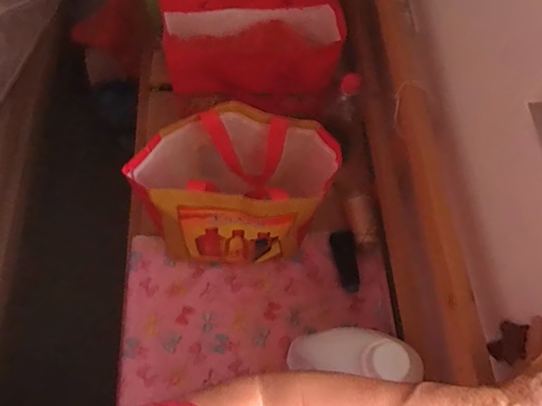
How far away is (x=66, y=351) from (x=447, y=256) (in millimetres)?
1277

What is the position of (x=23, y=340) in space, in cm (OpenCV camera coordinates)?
(-75.0, 41.8, 133.6)

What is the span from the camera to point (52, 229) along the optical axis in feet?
4.365

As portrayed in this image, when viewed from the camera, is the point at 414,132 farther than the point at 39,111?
No

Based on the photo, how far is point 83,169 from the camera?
1320 mm

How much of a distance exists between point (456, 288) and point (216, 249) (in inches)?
14.69

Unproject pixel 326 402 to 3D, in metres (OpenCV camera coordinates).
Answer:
(0.043, 0.155, 0.345)

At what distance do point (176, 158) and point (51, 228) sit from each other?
2.629ft

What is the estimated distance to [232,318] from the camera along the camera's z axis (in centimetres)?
82.1

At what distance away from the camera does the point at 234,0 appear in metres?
0.786

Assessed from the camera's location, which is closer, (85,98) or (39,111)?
(39,111)

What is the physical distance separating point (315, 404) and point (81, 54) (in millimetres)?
1094

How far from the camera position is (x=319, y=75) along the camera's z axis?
30.93 inches

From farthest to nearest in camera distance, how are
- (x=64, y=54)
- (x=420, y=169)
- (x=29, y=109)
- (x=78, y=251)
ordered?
1. (x=78, y=251)
2. (x=64, y=54)
3. (x=29, y=109)
4. (x=420, y=169)

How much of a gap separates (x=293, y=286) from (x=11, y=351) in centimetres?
98.5

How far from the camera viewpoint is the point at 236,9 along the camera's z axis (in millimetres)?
794

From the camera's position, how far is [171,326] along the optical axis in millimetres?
811

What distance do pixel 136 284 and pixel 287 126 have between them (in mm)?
422

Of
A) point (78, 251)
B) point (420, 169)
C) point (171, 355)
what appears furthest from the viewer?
point (78, 251)

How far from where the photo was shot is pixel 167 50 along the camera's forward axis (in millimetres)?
786

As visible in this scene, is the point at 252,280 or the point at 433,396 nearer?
the point at 433,396

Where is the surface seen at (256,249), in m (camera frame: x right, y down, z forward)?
(-0.025, 0.078, 0.751)

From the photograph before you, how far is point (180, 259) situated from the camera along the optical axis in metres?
0.855
